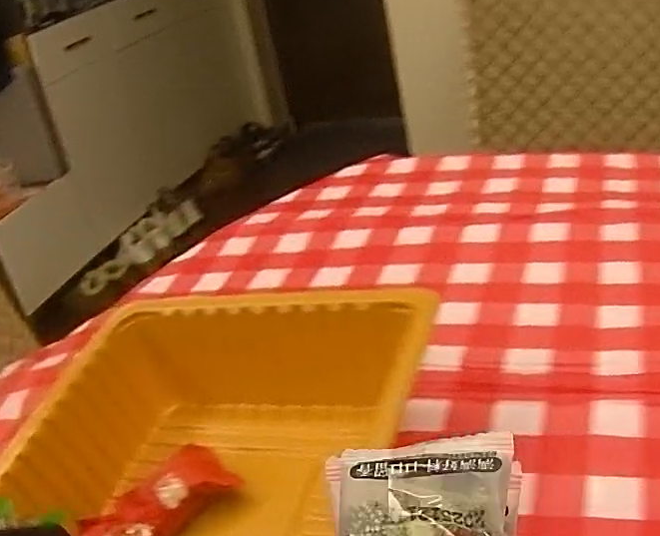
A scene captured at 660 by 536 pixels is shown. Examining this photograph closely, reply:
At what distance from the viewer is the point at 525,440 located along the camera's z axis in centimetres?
37.9

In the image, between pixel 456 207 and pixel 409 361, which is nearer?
pixel 409 361

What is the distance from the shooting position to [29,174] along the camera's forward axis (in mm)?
2345

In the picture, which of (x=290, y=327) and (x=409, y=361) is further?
(x=290, y=327)

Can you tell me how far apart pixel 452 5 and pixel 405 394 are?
130.2cm

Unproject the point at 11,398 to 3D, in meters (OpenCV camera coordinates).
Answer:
(-0.256, 0.093, 0.551)

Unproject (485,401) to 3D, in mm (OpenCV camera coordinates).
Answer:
(88, 75, 413)

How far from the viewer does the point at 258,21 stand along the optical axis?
3300mm

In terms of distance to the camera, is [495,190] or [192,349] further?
[495,190]

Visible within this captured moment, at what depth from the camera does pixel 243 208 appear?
2.87 m

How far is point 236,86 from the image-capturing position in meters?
3.33

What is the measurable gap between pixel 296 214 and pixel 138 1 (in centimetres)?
230.5

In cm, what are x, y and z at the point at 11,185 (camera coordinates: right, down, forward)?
(-105.0, -31.0, 231.0)

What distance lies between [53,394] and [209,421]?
101 millimetres

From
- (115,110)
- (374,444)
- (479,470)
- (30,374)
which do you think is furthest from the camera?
(115,110)

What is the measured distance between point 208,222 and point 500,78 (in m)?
1.74

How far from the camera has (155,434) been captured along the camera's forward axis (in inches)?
17.96

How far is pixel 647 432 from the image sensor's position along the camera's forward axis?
36.2cm

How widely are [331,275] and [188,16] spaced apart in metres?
2.66

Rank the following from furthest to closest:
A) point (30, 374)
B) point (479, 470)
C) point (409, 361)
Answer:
1. point (30, 374)
2. point (409, 361)
3. point (479, 470)

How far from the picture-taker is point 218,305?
1.475 ft

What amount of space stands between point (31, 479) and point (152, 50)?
263.9cm

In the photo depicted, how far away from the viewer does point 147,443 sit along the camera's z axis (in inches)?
17.70
